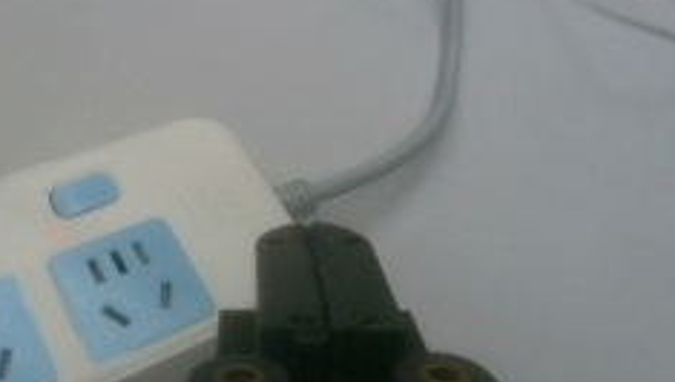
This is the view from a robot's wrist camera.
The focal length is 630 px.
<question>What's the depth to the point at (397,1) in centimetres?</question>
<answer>30.8</answer>
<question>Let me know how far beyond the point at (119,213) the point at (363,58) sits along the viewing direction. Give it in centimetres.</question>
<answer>10.9</answer>
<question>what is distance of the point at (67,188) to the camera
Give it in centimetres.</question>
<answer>16.9</answer>
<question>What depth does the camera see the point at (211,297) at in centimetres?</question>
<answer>15.9</answer>
